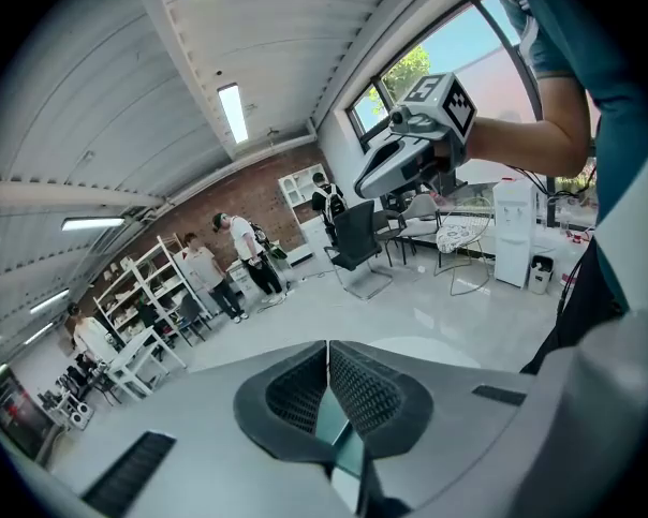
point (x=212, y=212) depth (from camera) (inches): 150.0
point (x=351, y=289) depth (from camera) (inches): 98.9
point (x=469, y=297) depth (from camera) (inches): 53.5
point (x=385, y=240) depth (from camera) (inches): 99.1
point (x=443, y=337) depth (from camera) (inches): 46.6
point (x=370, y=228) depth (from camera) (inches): 80.2
